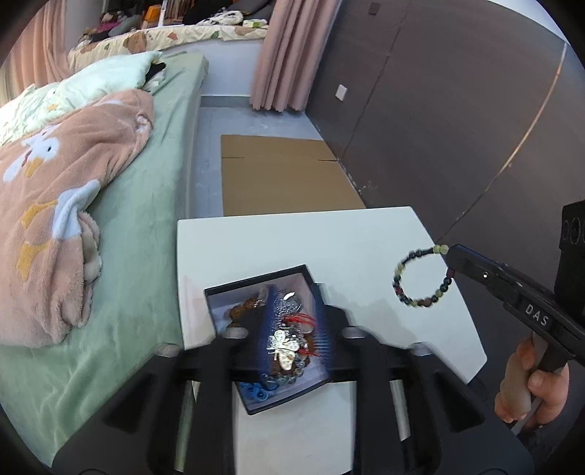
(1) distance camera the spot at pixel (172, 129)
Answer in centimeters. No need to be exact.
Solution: About 43 cm.
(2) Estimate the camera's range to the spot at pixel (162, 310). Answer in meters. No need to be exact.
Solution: About 0.22 m.
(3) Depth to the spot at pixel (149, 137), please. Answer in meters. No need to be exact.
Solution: About 0.38 m.
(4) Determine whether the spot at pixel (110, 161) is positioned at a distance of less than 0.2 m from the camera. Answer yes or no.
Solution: No.
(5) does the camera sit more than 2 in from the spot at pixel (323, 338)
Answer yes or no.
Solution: Yes.
